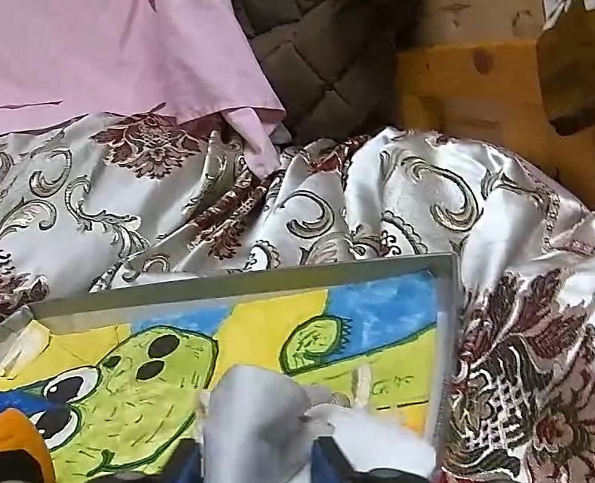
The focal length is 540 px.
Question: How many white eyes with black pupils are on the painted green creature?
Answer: There are two white eyes with black pupils.

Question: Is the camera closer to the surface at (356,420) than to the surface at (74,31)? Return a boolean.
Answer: True

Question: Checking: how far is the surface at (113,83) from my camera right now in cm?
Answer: 89.1 cm.

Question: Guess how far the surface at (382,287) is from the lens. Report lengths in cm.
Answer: 30.9 cm.

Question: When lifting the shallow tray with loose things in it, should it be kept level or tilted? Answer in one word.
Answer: Level

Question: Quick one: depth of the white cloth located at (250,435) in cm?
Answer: 12.6 cm.

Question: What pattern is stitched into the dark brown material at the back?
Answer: It has a quilted pattern of crossing lines that form diamond shapes.

